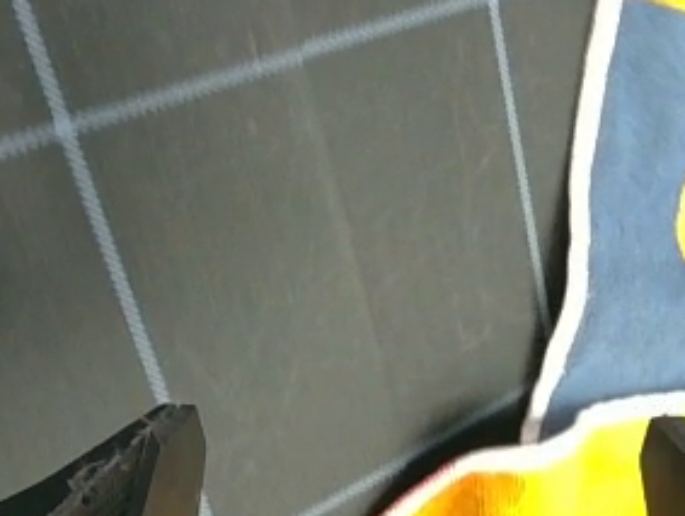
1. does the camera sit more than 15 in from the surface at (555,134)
Nope.
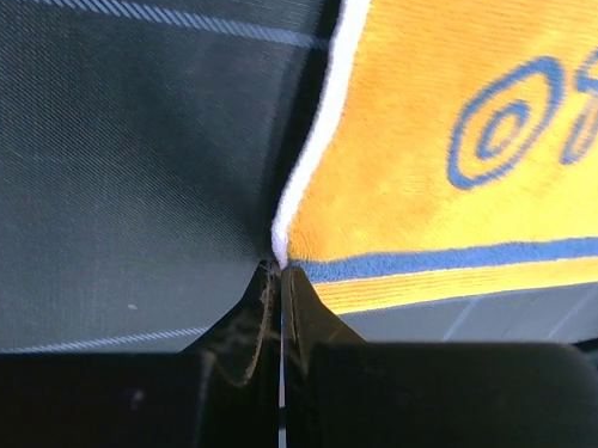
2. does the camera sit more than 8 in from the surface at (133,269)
Nope.
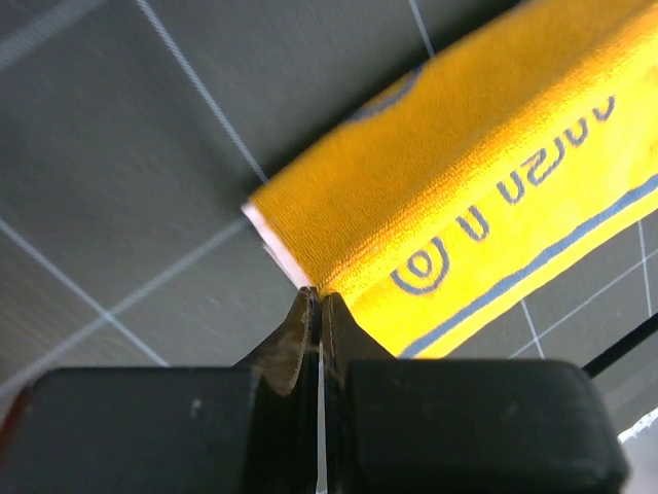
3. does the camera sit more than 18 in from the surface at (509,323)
Nope.
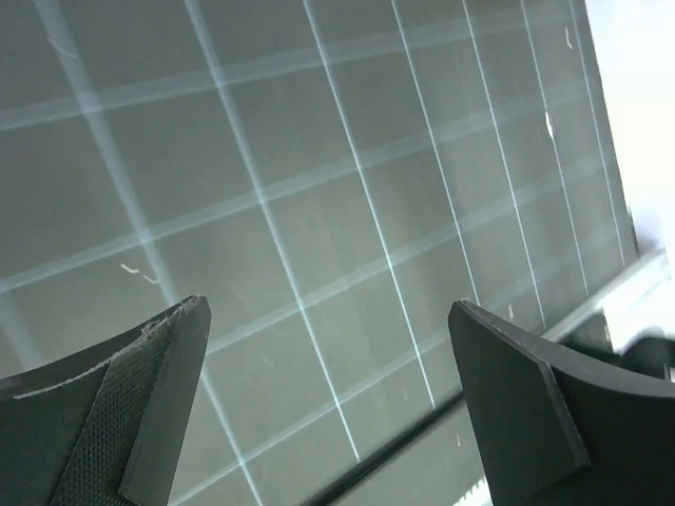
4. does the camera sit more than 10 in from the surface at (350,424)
Yep.
